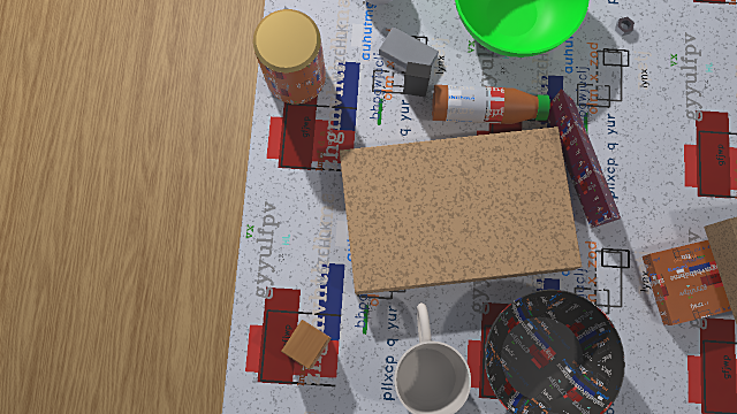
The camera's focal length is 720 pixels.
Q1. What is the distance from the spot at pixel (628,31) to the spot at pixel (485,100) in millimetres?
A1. About 214 mm.

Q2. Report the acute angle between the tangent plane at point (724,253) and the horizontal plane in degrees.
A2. About 72 deg.

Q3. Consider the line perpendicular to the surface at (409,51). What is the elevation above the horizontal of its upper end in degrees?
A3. About 90 deg.

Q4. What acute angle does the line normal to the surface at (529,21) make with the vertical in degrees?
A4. About 1 deg.

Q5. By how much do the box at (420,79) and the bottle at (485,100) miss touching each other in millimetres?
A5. About 8 mm.

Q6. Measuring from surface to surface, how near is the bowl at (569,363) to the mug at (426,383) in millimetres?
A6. About 20 mm.

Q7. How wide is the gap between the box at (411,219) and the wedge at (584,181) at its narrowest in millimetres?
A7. About 5 mm.

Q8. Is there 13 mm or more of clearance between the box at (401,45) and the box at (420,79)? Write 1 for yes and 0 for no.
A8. 0

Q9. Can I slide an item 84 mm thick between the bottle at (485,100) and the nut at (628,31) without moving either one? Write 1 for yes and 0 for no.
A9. 1

